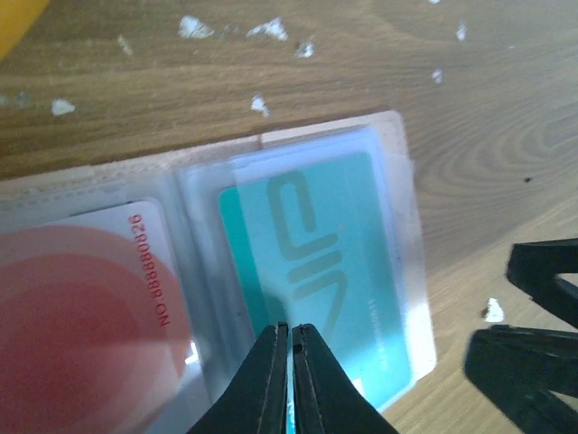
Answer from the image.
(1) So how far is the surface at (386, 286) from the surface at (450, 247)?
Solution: roughly 55 mm
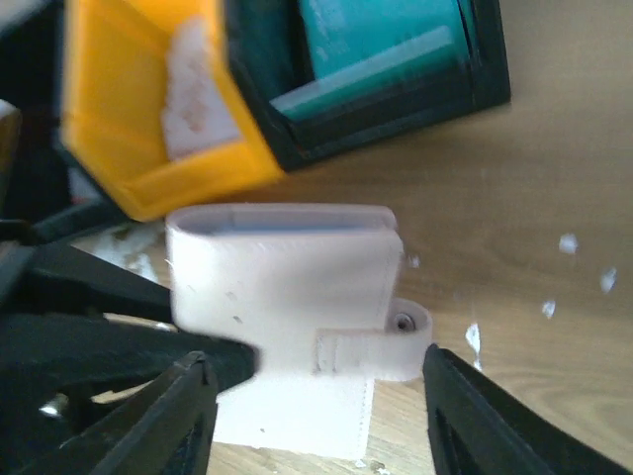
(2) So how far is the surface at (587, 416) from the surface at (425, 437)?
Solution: roughly 72 mm
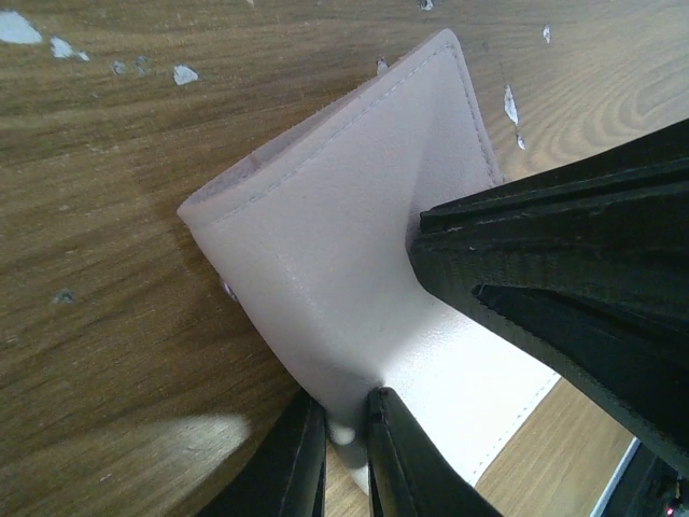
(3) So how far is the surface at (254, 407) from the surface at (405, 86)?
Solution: roughly 74 mm
